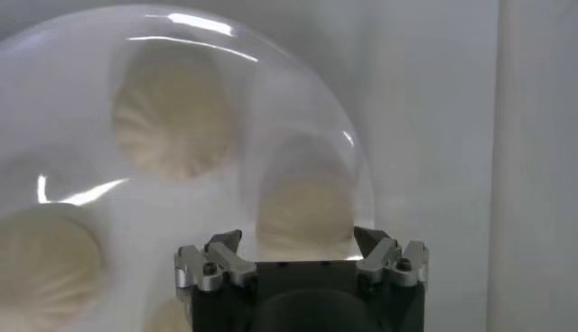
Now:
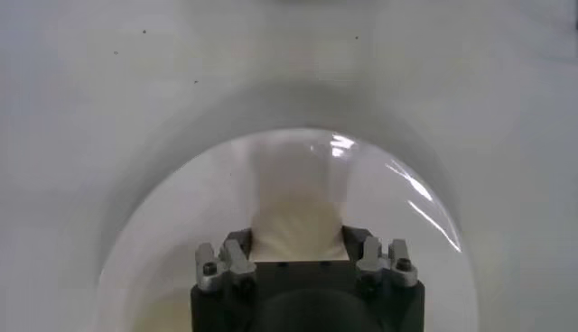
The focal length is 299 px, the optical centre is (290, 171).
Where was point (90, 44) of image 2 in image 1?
out of view
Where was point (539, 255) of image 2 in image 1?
[449, 166]
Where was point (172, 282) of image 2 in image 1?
[15, 203]
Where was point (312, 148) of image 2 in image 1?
[183, 36]
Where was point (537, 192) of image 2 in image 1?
[452, 99]
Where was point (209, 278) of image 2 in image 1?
on the gripper
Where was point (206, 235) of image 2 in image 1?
[56, 146]
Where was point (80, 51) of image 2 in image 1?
out of view
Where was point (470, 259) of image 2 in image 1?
[378, 171]
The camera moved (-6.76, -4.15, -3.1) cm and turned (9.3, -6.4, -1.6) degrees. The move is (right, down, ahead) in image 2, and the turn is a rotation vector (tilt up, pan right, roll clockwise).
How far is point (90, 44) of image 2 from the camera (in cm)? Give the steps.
Same point in image 1: out of view, so can't triangulate
Depth ≈ 24.9 cm
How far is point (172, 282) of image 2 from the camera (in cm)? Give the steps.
Same point in image 1: (15, 203)
Lens distortion: small
With the camera's turn undone = (15, 203) rotated by (-9.3, 6.4, 1.6) degrees = (63, 241)
Disparity in x = 63 − 172 = -109 px
Pixels from centre = 63 − 290 = -227 px
Depth = (focal length × move right − pixels from centre × move ahead) ÷ disparity = (299 × (-6.76) − (-227) × (-3.1)) ÷ (-109) = (-2021.24 − 703.7) ÷ (-109) = -2724.94 ÷ (-109) = 25.0 cm
